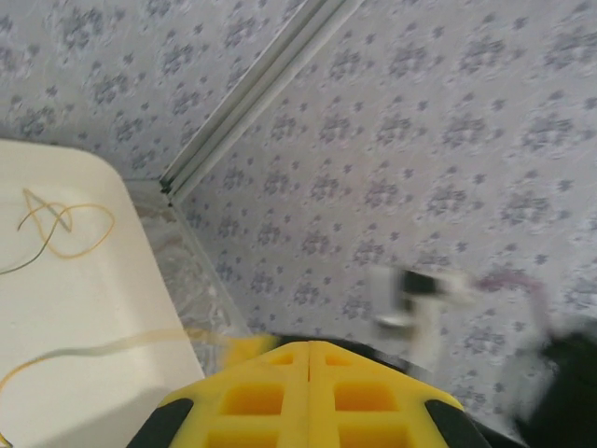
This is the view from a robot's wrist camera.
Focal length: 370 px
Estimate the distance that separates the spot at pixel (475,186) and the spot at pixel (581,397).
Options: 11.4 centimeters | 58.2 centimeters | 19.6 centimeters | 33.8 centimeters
33.8 centimeters
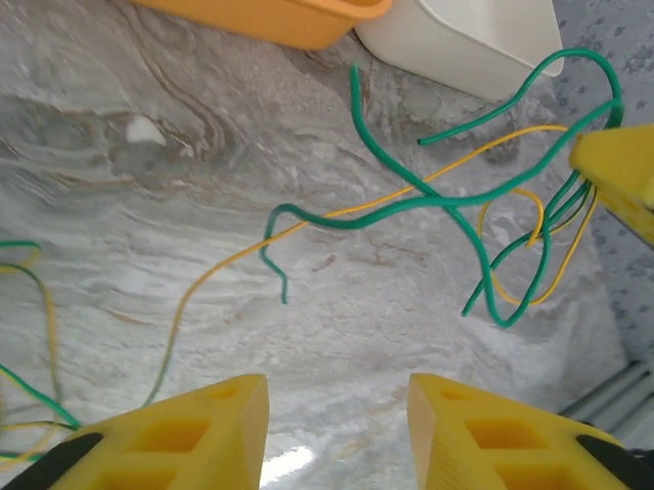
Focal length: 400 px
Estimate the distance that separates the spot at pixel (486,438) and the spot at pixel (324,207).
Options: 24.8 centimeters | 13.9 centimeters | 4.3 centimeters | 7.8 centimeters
24.8 centimeters
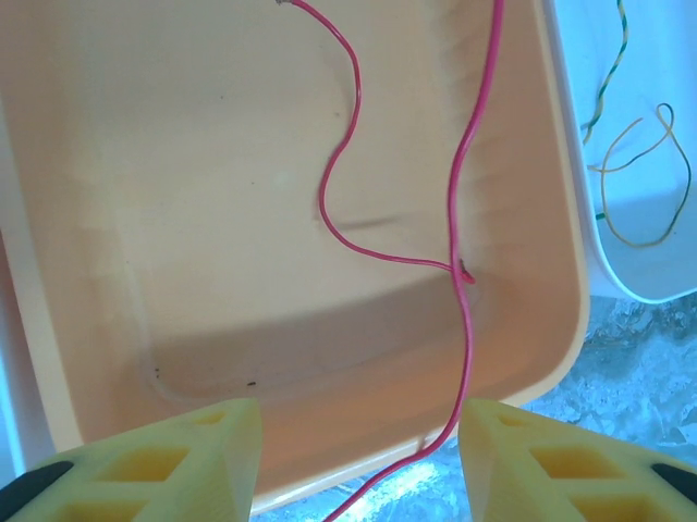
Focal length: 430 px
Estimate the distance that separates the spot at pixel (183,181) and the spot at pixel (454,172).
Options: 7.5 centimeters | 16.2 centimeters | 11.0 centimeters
16.2 centimeters
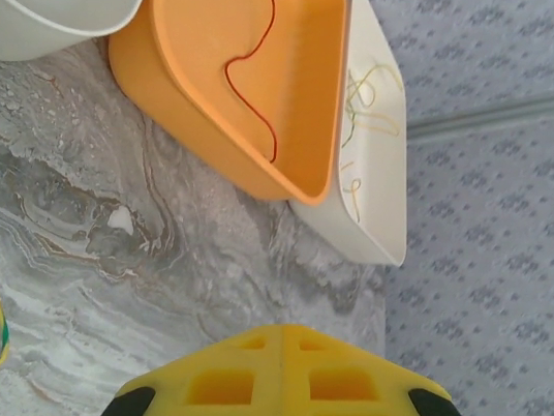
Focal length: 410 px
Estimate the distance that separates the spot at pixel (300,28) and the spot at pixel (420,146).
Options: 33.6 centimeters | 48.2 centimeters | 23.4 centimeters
48.2 centimeters
